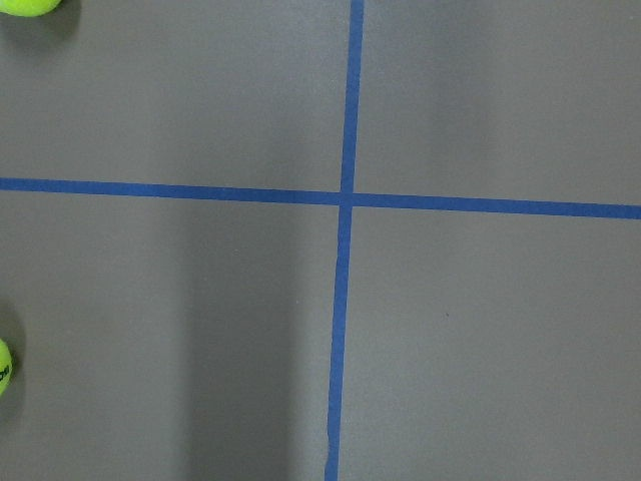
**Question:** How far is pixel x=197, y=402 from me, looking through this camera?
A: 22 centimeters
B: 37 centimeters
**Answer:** B

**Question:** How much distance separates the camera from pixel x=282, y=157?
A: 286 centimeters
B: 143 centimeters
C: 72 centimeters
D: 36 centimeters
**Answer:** D

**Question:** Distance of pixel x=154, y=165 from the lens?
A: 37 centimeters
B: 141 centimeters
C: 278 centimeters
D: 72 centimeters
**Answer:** A

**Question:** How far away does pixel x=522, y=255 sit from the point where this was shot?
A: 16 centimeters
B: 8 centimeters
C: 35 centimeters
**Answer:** C

